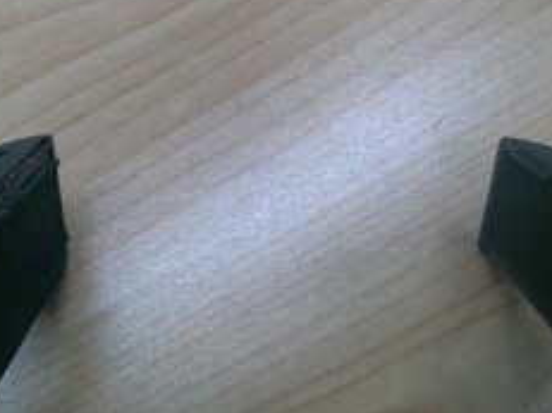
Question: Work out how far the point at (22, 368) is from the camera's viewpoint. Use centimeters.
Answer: 9cm

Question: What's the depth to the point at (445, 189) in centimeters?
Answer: 11cm

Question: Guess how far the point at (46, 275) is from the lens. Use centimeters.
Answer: 8cm

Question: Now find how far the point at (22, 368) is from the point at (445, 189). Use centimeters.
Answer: 9cm

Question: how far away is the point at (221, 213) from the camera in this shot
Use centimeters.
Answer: 10cm

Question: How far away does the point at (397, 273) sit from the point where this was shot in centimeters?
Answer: 10cm

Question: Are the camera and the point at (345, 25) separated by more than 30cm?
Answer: Nope

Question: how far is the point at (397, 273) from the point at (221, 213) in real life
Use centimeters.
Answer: 4cm

